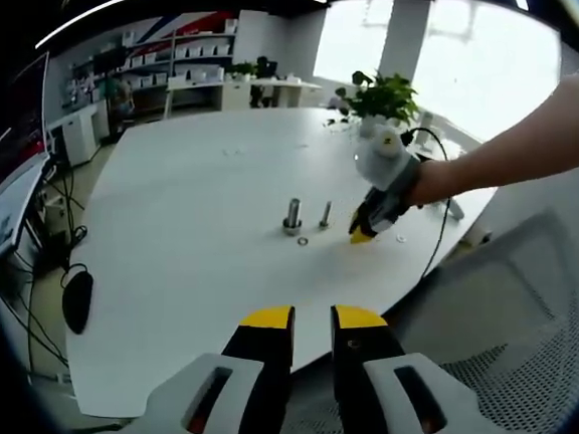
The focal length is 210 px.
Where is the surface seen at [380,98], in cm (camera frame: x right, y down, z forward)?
(41.3, -55.2, 81.7)

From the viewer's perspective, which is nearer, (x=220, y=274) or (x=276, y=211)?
(x=220, y=274)

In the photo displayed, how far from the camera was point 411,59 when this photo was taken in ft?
6.386

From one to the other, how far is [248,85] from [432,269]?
3048 millimetres

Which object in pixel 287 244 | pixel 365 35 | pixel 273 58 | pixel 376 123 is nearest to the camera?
pixel 287 244

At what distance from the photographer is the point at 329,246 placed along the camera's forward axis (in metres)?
0.375

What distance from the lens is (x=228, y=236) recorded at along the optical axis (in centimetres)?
36.9

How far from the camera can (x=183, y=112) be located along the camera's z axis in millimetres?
3730

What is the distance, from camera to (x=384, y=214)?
0.928 ft

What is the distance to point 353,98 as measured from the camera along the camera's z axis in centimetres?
87.6

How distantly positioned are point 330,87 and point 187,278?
4274mm

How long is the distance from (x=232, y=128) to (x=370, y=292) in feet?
2.598

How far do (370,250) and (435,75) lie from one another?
282.3cm

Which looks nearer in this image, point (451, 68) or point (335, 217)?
point (335, 217)

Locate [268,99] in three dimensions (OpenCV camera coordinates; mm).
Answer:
(-453, -2315, 3777)

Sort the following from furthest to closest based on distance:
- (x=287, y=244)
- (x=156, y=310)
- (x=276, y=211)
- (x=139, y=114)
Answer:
(x=139, y=114), (x=276, y=211), (x=287, y=244), (x=156, y=310)

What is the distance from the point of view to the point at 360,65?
2.809 metres

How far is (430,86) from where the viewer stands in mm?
1886

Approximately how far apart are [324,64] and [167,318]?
181.17 inches

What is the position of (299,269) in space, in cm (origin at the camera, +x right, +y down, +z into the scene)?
(1.4, 8.4, 33.1)

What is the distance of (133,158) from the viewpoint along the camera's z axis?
22.23 inches

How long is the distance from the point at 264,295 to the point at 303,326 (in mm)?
69

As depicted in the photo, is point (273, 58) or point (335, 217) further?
point (273, 58)
